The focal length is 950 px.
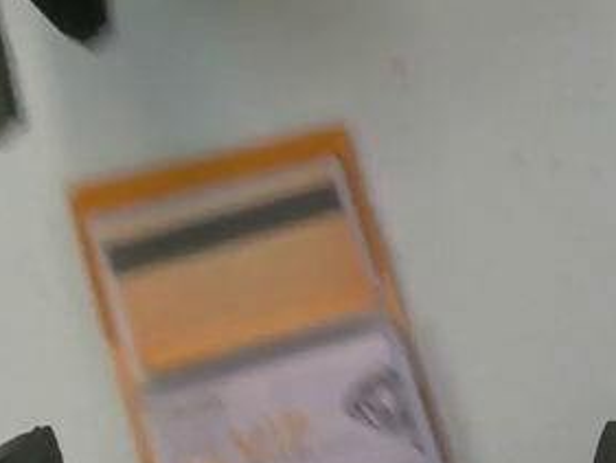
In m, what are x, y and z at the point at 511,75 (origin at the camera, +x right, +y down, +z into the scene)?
(0.079, -0.059, 0.370)

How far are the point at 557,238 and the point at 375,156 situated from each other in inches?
2.94

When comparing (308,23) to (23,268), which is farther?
(308,23)

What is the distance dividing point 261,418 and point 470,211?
0.362ft

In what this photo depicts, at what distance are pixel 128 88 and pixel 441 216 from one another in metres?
0.12

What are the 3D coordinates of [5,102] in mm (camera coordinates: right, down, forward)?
(-75, -31, 242)

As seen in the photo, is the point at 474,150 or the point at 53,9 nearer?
the point at 53,9

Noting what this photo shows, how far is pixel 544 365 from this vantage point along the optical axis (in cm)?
34.2

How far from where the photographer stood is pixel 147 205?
333 millimetres

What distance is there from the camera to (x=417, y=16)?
0.37 meters

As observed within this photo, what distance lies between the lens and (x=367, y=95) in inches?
14.28

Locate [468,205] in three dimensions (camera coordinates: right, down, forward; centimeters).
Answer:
(6.0, -0.9, 35.5)

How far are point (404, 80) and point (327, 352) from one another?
111 millimetres

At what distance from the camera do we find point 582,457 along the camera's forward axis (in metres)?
0.33

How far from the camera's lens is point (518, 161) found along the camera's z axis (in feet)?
1.19

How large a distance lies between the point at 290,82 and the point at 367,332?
0.329 ft

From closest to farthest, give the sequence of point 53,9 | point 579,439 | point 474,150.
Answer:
point 53,9 → point 579,439 → point 474,150

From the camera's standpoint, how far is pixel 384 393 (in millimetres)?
322

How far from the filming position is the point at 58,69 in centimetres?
35.5

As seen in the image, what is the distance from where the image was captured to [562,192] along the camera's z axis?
36.0cm

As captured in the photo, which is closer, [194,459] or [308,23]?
[194,459]

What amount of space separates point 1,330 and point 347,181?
0.13 metres

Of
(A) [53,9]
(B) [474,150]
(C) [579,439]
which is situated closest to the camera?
(A) [53,9]
